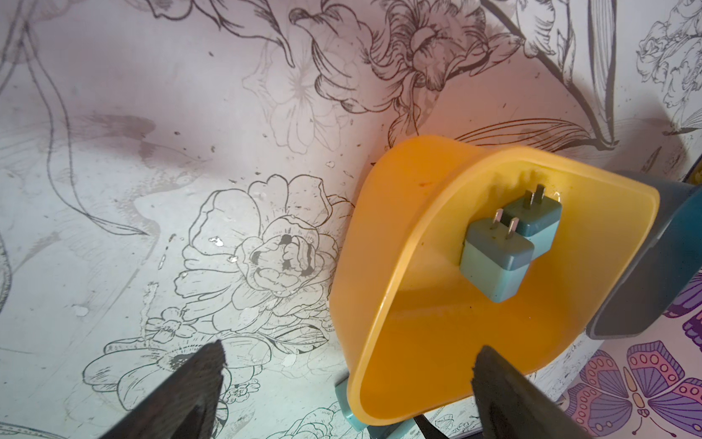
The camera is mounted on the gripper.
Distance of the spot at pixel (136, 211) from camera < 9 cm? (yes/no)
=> no
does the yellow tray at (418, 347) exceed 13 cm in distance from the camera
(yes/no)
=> yes
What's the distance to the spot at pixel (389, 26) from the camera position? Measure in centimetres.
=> ~13.4 cm
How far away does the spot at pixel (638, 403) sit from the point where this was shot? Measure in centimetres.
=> ~59.2 cm
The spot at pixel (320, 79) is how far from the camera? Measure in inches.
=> ~5.2 in
